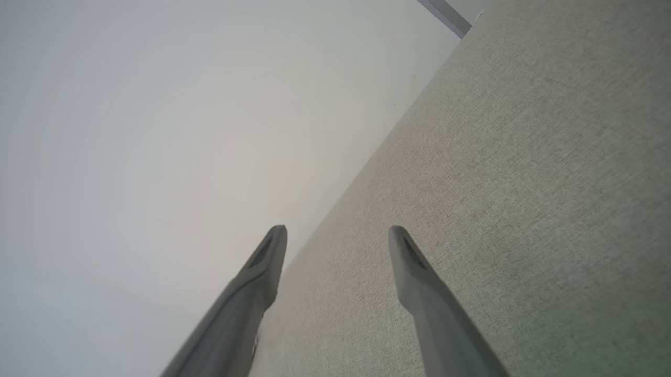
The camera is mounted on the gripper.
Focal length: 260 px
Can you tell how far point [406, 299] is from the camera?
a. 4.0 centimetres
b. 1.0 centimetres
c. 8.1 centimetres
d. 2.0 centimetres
c
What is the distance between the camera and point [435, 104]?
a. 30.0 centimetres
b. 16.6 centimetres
a
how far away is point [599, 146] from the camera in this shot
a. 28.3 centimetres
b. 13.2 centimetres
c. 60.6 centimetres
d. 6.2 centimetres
b
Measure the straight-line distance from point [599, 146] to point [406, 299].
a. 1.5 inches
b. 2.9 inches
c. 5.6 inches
c
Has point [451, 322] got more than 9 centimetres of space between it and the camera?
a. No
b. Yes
a
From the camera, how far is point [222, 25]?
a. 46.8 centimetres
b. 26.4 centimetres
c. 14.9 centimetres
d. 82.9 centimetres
a
